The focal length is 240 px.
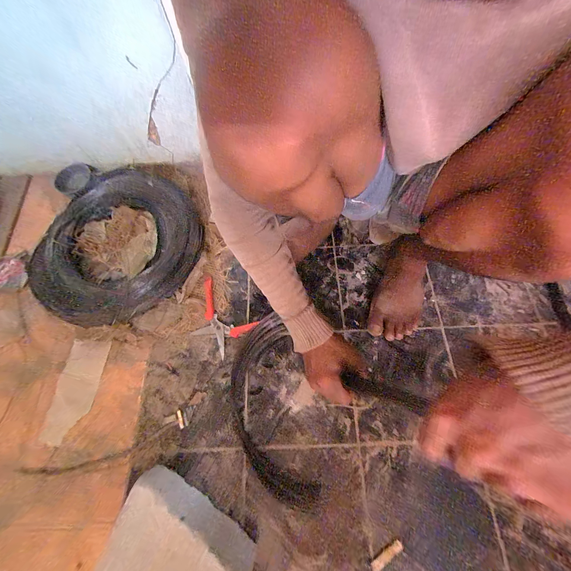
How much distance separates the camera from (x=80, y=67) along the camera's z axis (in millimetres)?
465

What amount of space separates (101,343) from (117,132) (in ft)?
1.707

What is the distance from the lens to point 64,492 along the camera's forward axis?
0.399 metres

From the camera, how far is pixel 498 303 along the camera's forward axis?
503 millimetres

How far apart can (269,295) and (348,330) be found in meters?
0.202

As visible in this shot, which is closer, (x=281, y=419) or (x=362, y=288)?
(x=281, y=419)

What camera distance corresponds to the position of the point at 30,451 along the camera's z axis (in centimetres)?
42.6

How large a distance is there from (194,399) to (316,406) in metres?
0.227

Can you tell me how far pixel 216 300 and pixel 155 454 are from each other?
0.949 ft

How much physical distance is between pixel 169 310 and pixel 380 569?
55.1cm

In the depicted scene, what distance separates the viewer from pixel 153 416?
0.442 metres

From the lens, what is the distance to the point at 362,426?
434mm

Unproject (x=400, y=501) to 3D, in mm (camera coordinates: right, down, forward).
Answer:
(186, 349, 390)

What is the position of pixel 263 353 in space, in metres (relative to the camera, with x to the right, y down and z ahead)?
(-0.043, 0.135, 0.480)

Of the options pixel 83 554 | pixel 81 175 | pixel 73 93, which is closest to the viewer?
pixel 83 554

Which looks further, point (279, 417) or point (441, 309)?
point (441, 309)

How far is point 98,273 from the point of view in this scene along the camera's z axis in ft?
1.669

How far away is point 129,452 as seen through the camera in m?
0.422

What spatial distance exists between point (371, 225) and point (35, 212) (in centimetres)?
88.9

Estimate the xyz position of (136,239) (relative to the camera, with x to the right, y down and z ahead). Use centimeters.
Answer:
(-32.9, -10.1, 53.3)

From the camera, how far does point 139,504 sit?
0.337 metres

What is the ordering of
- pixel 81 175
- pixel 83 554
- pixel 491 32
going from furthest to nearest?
pixel 81 175
pixel 83 554
pixel 491 32
